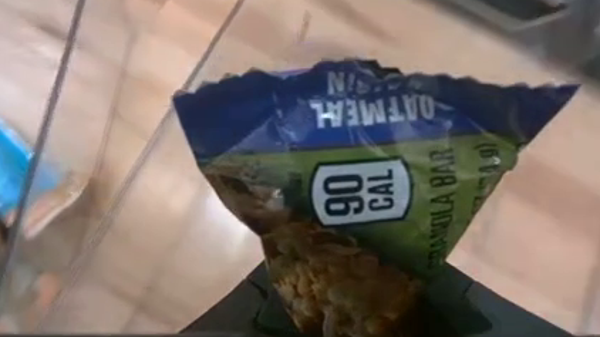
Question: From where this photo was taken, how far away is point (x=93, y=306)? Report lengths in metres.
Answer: 0.23

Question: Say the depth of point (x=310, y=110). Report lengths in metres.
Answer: 0.06

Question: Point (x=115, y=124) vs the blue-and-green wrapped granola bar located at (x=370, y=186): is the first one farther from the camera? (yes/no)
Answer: yes

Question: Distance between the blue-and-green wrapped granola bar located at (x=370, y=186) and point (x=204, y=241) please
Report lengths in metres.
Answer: 0.19

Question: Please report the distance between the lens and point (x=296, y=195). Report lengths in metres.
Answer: 0.06

